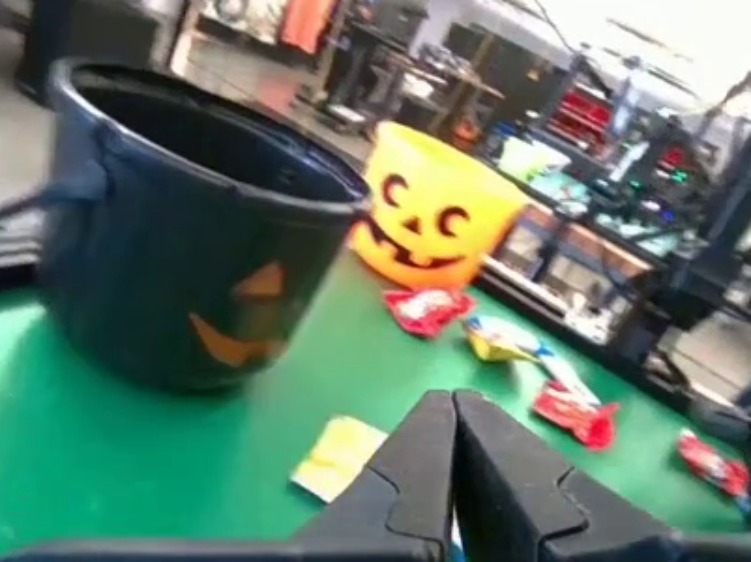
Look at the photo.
Prompt: Before I go further, how long is the red packet located at (424,310) (cm)?
Response: It's 7.3 centimeters long.

Prompt: Looking at the picture, what's the actual width of the black bucket (cm)?
Response: About 13.4 centimeters.

Prompt: Roughly how far is the black bucket located at (206,207) from the red packet located at (424,310) in the actual scene (cm)?
Response: ~32.7 centimeters

